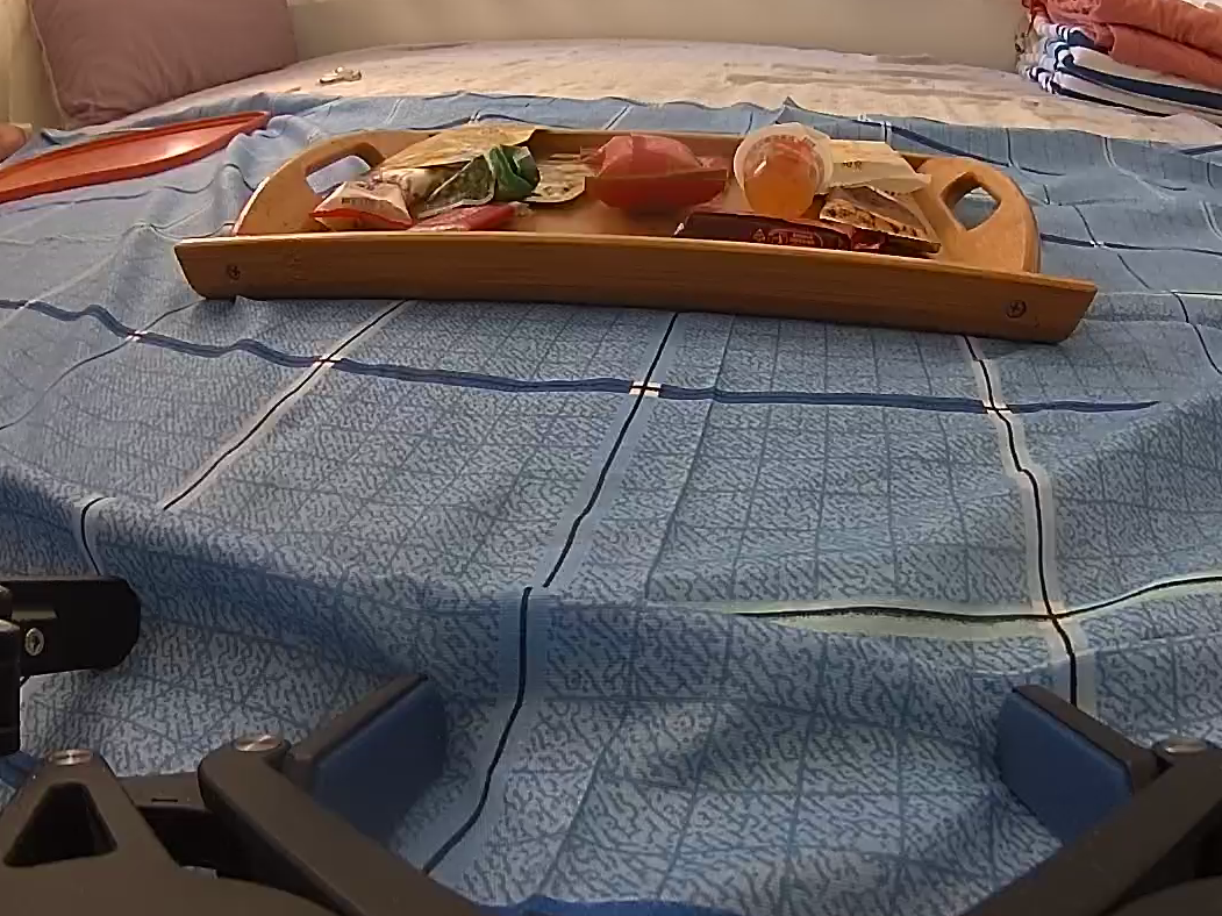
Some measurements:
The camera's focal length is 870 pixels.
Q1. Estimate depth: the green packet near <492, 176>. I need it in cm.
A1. 38.8

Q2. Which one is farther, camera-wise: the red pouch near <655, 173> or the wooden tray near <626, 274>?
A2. red pouch

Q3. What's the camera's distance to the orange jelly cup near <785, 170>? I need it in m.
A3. 0.390

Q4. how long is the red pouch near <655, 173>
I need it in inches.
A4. 2.4

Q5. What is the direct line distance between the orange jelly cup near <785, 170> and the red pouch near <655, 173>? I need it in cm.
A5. 6.2

